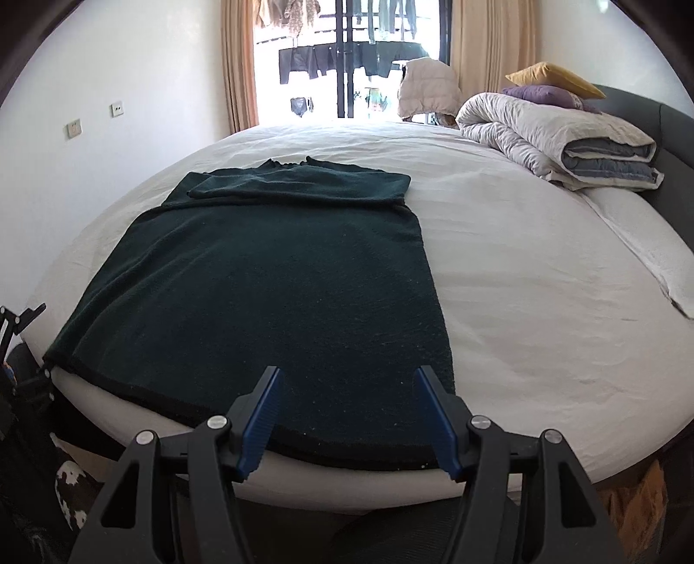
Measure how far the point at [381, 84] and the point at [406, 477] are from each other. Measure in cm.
326.9 centimetres
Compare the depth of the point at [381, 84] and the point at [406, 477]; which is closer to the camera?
the point at [406, 477]
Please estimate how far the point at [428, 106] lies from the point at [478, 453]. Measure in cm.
238.5 centimetres
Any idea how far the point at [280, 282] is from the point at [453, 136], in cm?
128.0 centimetres
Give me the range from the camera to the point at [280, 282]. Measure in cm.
23.1 centimetres
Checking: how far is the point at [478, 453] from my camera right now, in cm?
6.1 centimetres
